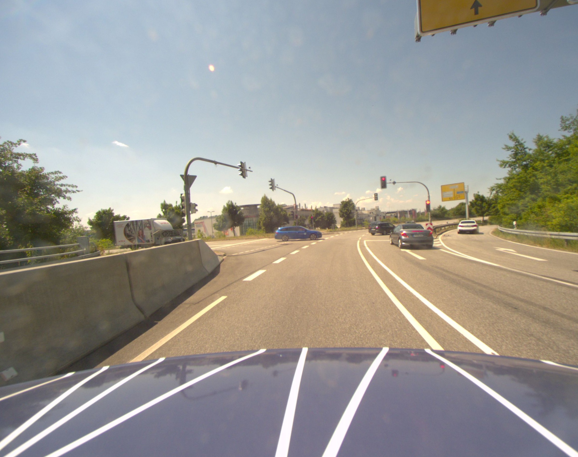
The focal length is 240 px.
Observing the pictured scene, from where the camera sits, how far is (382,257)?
10.5m

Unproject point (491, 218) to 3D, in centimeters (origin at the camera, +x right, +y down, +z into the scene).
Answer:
(5279, -246, 5810)

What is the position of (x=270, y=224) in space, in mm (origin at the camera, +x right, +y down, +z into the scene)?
(-3655, -718, 50300)

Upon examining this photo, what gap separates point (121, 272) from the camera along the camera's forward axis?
4168mm

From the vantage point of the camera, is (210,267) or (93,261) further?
(93,261)

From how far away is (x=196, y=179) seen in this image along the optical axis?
44.6ft

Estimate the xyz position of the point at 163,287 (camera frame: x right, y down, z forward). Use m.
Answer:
(-2.69, 1.28, 5.40)

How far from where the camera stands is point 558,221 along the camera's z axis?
536 inches

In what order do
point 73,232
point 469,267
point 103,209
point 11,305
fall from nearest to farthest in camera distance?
point 11,305, point 469,267, point 73,232, point 103,209

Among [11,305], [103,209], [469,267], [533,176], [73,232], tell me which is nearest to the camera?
[11,305]

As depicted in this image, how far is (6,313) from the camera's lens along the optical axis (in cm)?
260

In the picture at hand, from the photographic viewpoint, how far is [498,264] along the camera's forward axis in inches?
317

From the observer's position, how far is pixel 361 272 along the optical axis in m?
7.68

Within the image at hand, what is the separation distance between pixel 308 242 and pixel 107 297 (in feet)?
61.0

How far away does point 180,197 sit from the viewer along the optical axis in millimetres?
13264

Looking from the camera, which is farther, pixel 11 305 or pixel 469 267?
pixel 469 267

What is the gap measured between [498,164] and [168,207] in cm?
5253

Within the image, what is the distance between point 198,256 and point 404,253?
947 centimetres

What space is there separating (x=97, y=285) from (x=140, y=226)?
25.7 metres

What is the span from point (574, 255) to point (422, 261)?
263 inches

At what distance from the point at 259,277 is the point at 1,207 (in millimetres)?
8932

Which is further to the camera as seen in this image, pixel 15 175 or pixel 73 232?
pixel 73 232

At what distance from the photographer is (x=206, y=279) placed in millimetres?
7600
